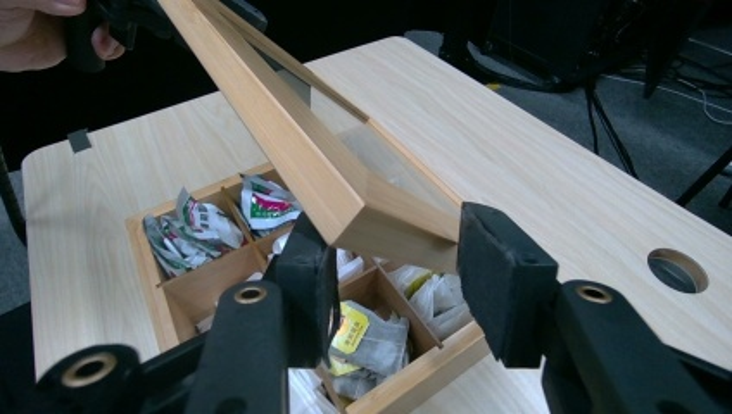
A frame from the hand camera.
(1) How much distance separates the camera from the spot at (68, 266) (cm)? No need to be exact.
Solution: 36
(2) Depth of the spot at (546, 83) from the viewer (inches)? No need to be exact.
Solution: 65
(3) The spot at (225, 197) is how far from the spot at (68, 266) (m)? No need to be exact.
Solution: 0.19
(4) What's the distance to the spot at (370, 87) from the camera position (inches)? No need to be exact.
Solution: 22
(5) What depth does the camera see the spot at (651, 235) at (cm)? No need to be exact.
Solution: 38
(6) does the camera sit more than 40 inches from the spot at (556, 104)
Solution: Yes
